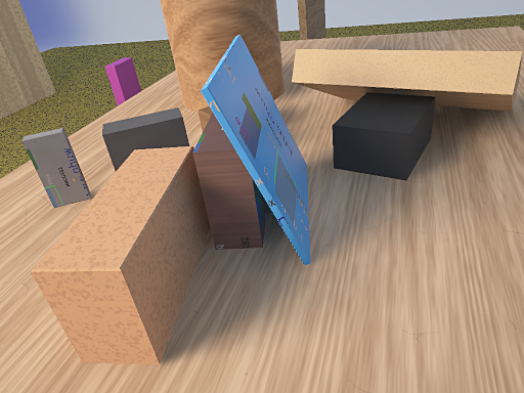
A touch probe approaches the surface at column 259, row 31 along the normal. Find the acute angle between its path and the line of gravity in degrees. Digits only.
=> 90
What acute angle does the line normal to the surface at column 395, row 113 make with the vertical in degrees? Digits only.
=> 0
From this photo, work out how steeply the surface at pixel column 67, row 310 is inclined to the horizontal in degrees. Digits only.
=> 90
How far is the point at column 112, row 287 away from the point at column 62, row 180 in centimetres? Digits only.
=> 19.8
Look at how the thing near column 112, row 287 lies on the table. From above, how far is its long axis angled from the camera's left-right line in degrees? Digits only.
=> 84
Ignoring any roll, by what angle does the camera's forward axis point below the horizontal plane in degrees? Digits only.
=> 32
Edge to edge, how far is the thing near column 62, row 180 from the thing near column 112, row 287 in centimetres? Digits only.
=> 8.7
